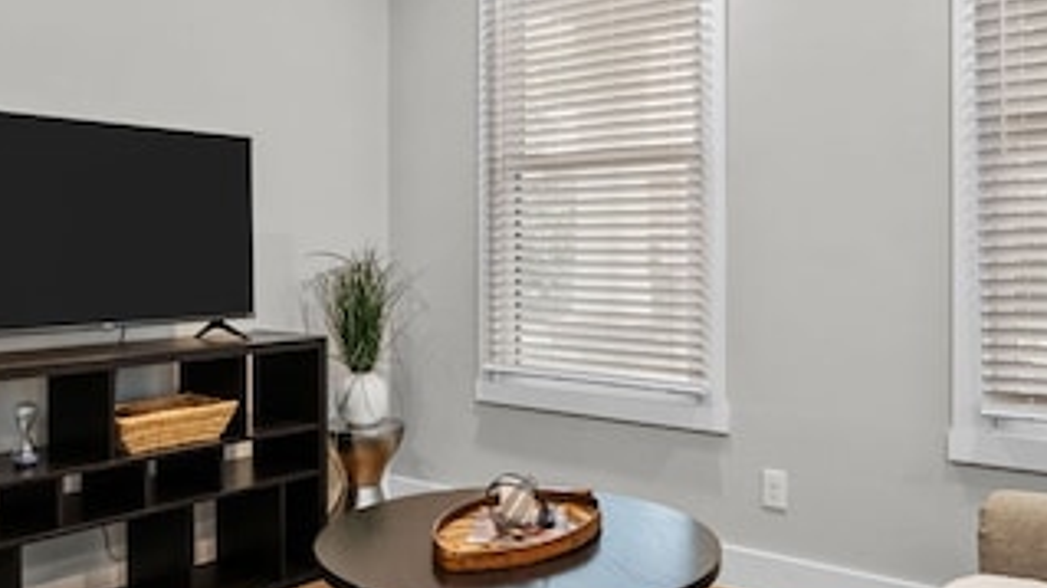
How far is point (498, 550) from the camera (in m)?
2.233
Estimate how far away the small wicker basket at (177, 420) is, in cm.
322.4
